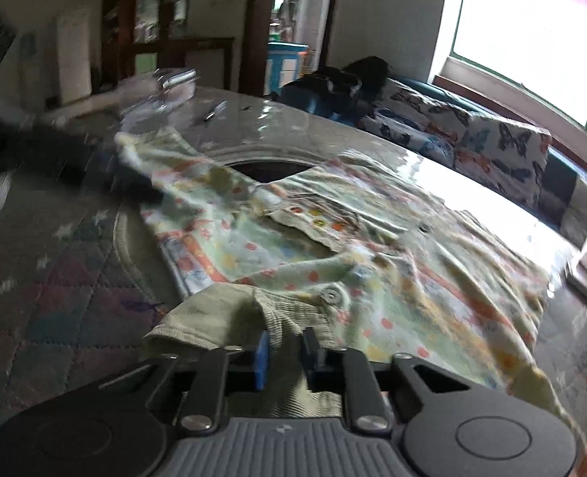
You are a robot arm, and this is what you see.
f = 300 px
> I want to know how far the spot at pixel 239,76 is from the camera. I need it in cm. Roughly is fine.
252 cm.
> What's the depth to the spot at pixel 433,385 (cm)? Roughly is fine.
7 cm.
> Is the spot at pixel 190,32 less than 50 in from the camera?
Nope.
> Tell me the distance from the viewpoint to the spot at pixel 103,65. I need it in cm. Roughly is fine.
329 cm.
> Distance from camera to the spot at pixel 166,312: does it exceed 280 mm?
Nope.
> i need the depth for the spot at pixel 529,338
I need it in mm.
194 mm.
